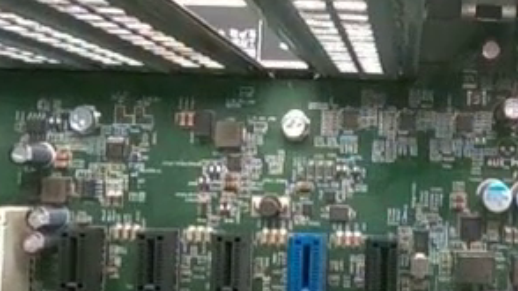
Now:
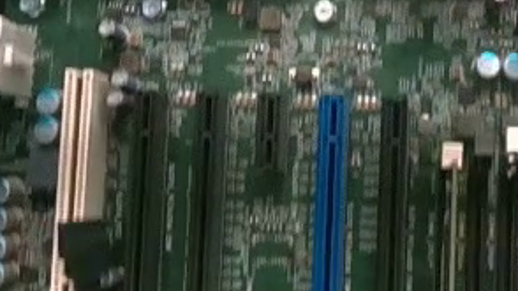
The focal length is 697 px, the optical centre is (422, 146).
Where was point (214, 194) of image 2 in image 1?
out of view
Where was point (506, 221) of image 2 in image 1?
out of view
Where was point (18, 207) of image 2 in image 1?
out of view
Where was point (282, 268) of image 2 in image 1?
out of view
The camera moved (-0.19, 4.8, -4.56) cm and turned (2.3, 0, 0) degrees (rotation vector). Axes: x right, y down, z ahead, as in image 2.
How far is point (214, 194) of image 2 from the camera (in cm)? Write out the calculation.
Match in image 1: out of view, so can't triangulate
Depth ~ 22.8 cm
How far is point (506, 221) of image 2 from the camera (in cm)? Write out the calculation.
Match in image 1: out of view, so can't triangulate
Depth ~ 23.3 cm
